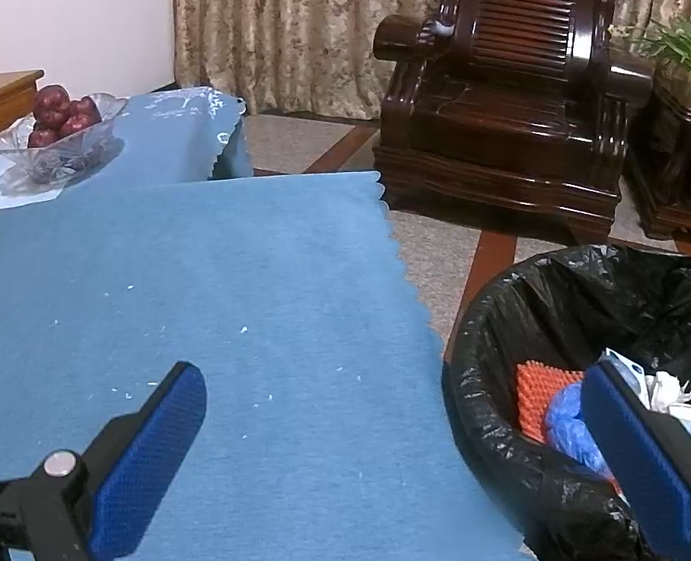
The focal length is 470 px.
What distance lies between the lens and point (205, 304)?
0.451m

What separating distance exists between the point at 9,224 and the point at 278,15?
200.6cm

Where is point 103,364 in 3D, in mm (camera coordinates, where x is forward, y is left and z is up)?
(387, 224, -81)

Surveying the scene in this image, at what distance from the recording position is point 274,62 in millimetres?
2274

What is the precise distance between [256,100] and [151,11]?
824 mm

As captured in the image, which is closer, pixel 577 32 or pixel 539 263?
pixel 539 263

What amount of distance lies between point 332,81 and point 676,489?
8.010 ft

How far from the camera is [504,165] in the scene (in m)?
1.335

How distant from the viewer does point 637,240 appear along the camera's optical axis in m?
1.421

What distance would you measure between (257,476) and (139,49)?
252.7 centimetres

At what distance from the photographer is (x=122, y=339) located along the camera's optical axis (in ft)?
1.353

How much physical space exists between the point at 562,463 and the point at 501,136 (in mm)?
1199

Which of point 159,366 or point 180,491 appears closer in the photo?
point 180,491

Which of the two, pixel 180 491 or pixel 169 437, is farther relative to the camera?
pixel 180 491

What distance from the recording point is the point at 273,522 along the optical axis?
0.925ft

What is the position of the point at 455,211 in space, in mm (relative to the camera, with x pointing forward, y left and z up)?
(1576, -379, 238)

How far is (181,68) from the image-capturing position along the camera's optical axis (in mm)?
2458

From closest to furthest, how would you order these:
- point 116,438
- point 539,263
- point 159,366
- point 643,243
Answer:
point 116,438 < point 159,366 < point 539,263 < point 643,243

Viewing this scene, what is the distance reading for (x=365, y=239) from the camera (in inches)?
21.24

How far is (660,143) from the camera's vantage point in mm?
1392

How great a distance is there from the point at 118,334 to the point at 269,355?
0.512 feet

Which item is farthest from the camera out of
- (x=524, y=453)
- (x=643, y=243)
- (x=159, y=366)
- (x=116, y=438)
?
(x=643, y=243)

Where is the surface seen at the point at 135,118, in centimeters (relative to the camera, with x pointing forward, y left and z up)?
(92.5, 47.8, 34.7)
